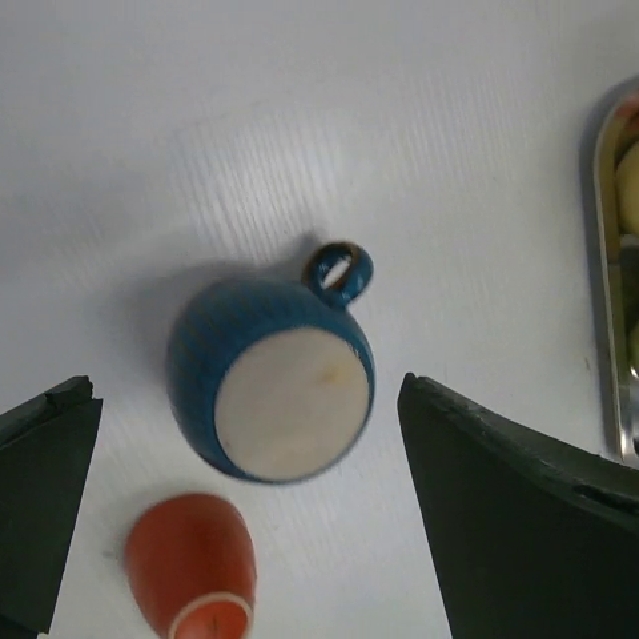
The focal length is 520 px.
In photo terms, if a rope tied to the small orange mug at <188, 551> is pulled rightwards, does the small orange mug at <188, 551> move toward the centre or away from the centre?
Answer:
toward the centre
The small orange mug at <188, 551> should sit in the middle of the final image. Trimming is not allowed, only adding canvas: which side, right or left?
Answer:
left
